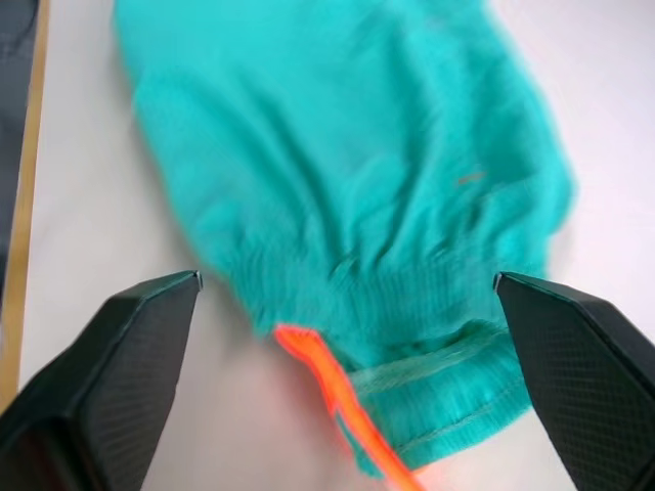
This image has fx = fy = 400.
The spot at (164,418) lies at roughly 3 in from the camera.
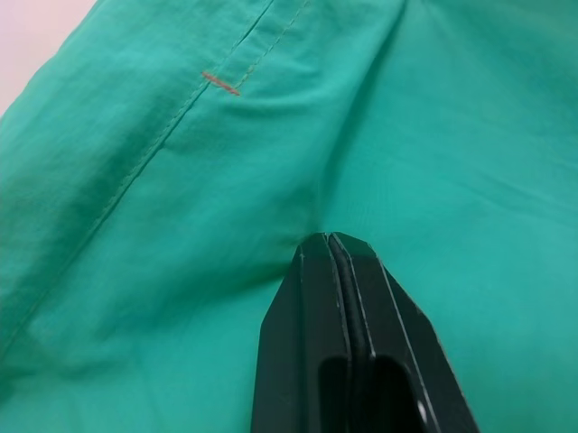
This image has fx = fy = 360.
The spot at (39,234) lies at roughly 3 in from the camera.
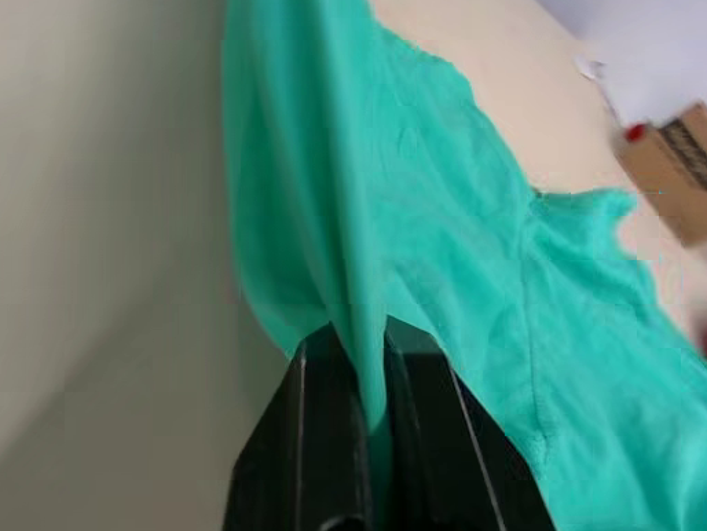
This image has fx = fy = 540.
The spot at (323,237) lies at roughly 3 in from the camera.
